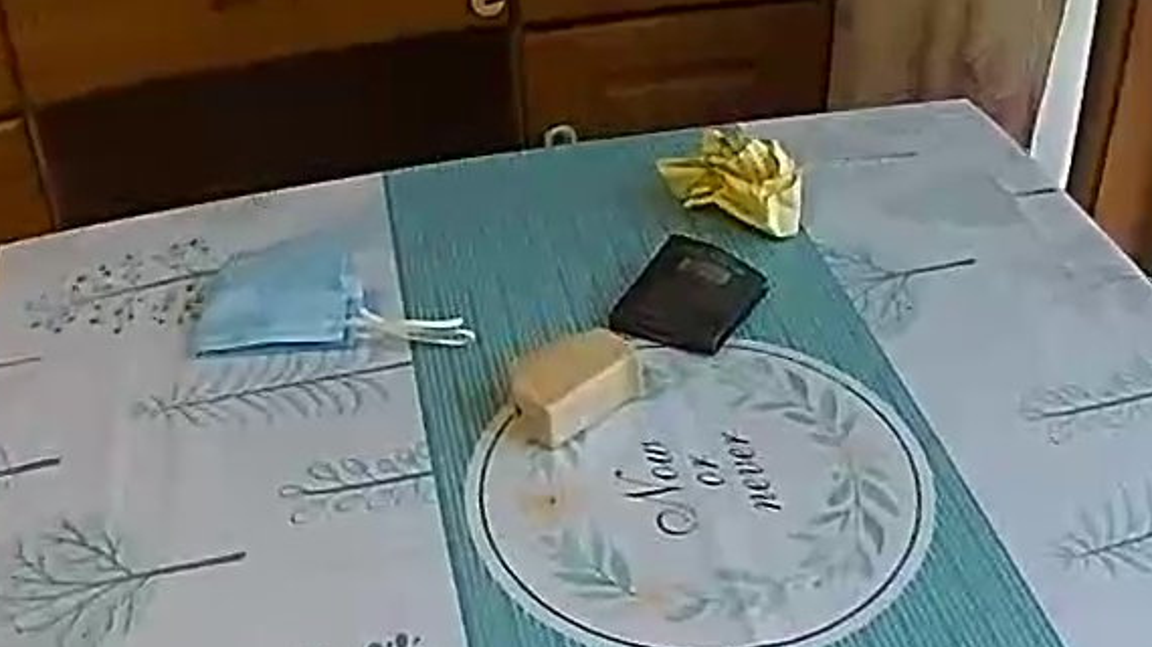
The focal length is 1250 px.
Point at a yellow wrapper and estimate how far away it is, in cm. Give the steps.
Position in the image: (736, 180)
Opposite edges: (677, 155), (802, 201)
Apparent span = √((802 − 677)² + (201 − 155)²) = 133 px
Physical span ≈ 7.6 cm
Distance = focal length × physical span / apparent span = 1250 × 7.6 / 133 = 71.4 cm
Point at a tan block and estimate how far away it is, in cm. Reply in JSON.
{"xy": [572, 383], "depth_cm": 56.8}
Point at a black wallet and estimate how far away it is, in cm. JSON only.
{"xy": [688, 296], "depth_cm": 63.6}
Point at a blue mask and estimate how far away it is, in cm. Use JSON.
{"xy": [273, 306], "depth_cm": 62.5}
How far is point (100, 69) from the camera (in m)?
1.082
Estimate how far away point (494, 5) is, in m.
1.166
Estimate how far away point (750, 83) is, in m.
1.303
